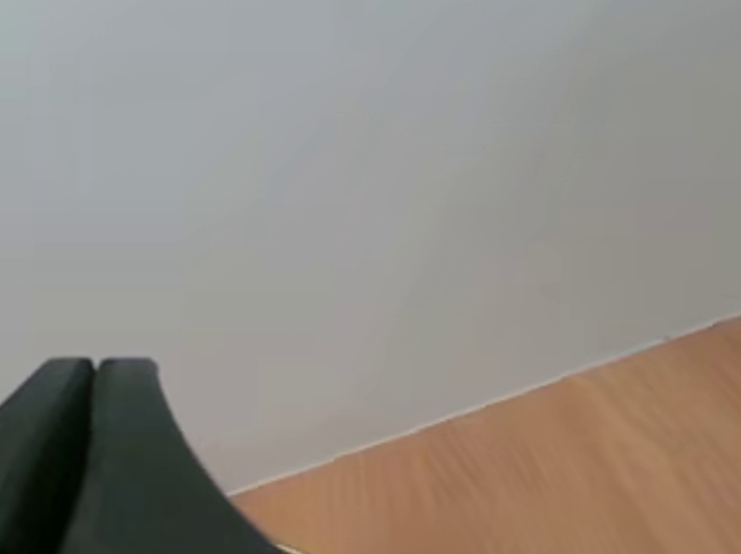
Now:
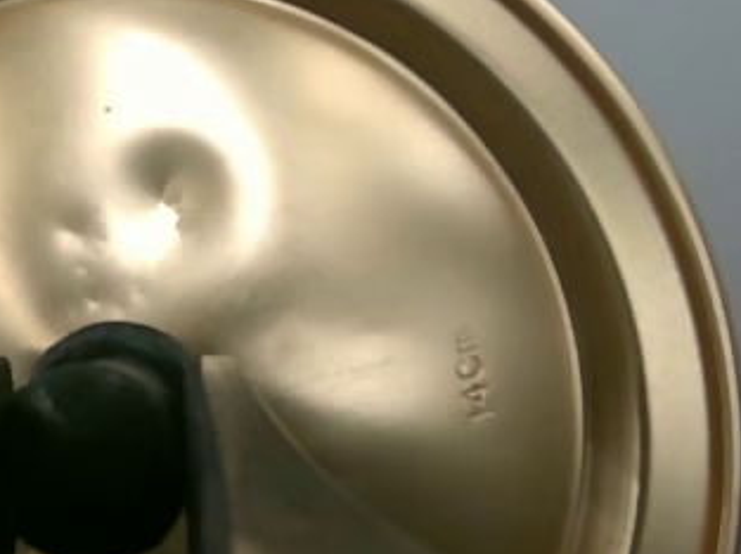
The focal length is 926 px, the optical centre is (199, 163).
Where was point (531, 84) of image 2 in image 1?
out of view
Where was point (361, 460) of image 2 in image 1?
out of view
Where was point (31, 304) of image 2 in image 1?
out of view
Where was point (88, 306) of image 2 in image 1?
out of view
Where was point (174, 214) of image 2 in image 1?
out of view
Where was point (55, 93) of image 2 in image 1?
out of view
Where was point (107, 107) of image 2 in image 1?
out of view
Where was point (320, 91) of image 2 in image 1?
out of view
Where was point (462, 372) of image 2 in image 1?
out of view
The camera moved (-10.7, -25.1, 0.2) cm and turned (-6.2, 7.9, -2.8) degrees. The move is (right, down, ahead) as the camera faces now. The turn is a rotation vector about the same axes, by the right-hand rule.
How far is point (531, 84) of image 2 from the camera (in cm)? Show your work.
Match in image 1: out of view, so can't triangulate
Depth by eye ≈ 14.3 cm
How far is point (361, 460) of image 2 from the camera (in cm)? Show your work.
Match in image 1: out of view, so can't triangulate
Depth by eye ≈ 14.2 cm
